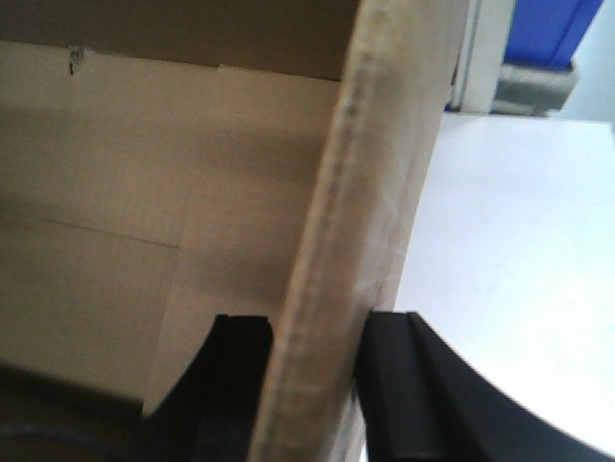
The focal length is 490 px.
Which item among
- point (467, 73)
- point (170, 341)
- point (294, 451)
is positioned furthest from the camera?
point (467, 73)

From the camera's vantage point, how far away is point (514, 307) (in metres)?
0.556

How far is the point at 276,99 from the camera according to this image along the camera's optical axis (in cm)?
33.4

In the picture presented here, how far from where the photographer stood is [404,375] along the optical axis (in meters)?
0.086

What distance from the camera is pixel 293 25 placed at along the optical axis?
25.8 cm

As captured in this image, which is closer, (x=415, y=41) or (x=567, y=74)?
(x=415, y=41)

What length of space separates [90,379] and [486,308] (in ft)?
1.357

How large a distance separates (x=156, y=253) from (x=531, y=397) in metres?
0.391

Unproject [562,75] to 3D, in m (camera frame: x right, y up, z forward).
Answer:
(0.401, 0.246, 0.763)

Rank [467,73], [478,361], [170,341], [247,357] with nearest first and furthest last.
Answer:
[247,357]
[170,341]
[478,361]
[467,73]

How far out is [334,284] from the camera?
6.8 centimetres

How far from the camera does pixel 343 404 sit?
0.091 meters

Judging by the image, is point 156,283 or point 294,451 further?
point 156,283

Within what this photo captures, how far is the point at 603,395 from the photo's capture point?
0.487 meters

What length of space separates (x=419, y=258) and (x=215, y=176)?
0.349 meters

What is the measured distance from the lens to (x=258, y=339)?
101 millimetres

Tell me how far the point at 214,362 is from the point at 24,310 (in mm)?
327

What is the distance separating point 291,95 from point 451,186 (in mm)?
414

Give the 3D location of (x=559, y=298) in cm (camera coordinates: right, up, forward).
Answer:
(28.6, -7.6, 55.9)

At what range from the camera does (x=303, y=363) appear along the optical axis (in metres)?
0.067

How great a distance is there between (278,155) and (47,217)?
0.181 metres

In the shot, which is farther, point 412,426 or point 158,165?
point 158,165

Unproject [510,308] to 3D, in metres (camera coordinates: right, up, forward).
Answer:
(0.229, -0.087, 0.555)
